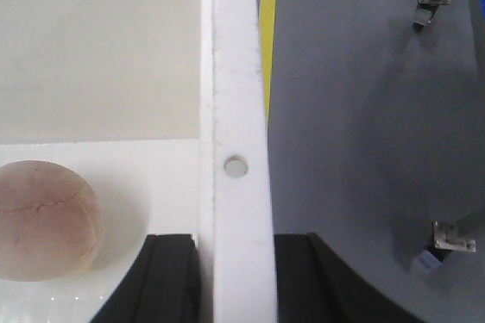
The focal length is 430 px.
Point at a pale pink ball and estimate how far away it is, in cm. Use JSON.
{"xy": [32, 224], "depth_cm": 26.5}
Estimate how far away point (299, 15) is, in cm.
145.0
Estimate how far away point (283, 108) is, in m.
1.321
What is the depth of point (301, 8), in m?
1.462
